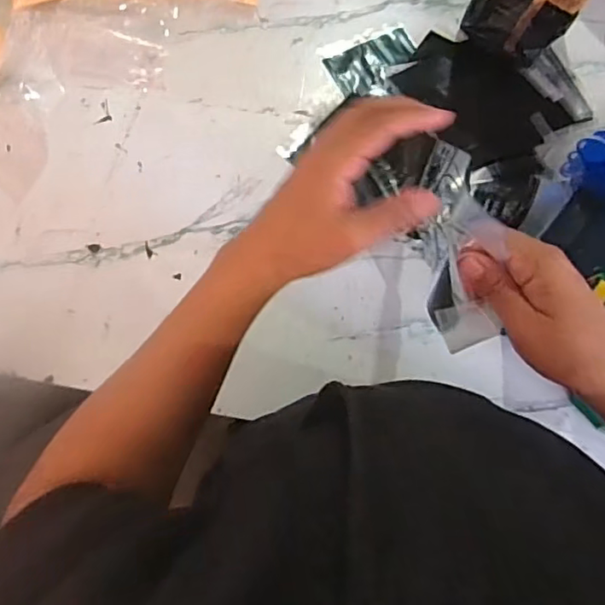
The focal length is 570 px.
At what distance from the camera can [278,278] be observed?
1.142ft

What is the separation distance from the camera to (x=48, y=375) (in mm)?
589

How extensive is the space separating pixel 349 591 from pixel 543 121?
0.642 metres

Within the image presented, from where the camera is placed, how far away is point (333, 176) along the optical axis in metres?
0.332

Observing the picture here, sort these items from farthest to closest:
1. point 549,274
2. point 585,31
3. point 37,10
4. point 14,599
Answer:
point 585,31, point 37,10, point 549,274, point 14,599

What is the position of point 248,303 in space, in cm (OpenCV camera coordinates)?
(-3.5, -0.2, 35.5)

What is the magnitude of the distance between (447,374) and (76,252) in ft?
1.392

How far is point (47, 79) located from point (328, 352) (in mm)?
468

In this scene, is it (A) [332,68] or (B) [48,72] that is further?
(A) [332,68]

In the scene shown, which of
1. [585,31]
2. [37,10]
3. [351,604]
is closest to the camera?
[351,604]

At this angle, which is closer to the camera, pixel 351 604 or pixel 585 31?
pixel 351 604

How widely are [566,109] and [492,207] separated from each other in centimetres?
18.0

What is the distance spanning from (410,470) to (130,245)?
447mm

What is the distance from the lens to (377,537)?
25.2 cm

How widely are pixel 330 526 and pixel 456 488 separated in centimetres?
6.8

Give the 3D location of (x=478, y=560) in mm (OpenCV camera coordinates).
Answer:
(67, 97, 261)

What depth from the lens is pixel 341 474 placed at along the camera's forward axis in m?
0.269

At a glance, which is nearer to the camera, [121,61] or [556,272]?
[556,272]

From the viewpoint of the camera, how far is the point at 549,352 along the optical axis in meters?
0.348

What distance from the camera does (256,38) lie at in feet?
2.297

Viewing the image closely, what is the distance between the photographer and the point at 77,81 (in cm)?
65.1

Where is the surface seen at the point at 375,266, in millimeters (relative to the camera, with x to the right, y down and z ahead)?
(78, -46, 656)

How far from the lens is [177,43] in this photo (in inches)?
26.72
